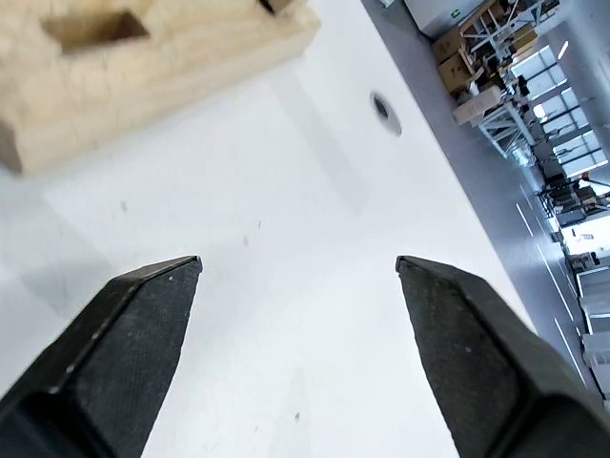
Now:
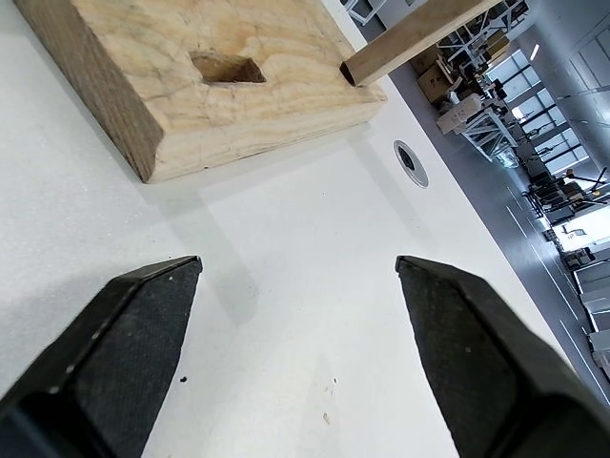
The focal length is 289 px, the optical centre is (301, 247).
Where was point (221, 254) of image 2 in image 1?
[174, 120]
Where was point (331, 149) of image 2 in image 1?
[299, 77]
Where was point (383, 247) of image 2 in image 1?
[337, 168]
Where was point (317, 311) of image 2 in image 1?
[257, 189]
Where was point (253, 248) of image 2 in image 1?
[204, 126]
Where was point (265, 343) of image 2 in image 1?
[203, 192]
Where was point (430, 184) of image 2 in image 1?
[404, 137]
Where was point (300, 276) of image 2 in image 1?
[246, 160]
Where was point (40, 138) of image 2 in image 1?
out of view
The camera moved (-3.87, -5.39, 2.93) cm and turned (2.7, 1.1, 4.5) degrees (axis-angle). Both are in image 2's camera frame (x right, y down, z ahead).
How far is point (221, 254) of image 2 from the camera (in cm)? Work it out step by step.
Same point in image 1: (174, 120)
Lens distortion: small
Without the rotation = (174, 120) rotated by (-2.7, -1.1, -4.5) degrees = (161, 145)
Shift in y = 145 − 254 = -109 px
Pixels from centre = 145 − 247 = -102 px
Depth = (focal length × move down − pixels from centre × move ahead) / shift = (289 × (-5.39) − (-102) × 2.93) / (-109) = (-1557.71 − (-298.86)) / (-109) = -1258.85 / (-109) = 11.5 cm
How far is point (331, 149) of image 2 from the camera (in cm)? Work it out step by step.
Same point in image 1: (299, 77)
Lens distortion: small
Without the rotation = (299, 77) rotated by (-2.7, -1.1, -4.5) degrees = (281, 96)
Shift in y = 96 − 149 = -53 px
Pixels from centre = 96 − 247 = -151 px
Depth = (focal length × move down − pixels from centre × move ahead) / shift = (289 × (-5.39) − (-151) × 2.93) / (-53) = (-1557.71 − (-442.43)) / (-53) = -1115.28 / (-53) = 21.0 cm
